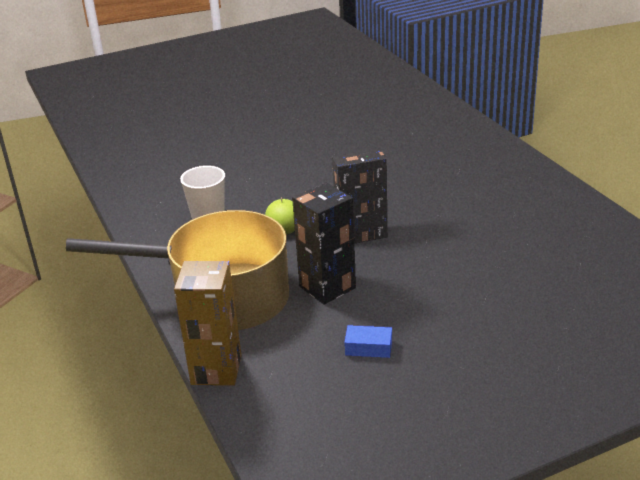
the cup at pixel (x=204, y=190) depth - 172 cm
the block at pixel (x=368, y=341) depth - 145 cm
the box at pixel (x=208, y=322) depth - 136 cm
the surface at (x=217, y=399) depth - 140 cm
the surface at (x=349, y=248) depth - 156 cm
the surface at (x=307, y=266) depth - 158 cm
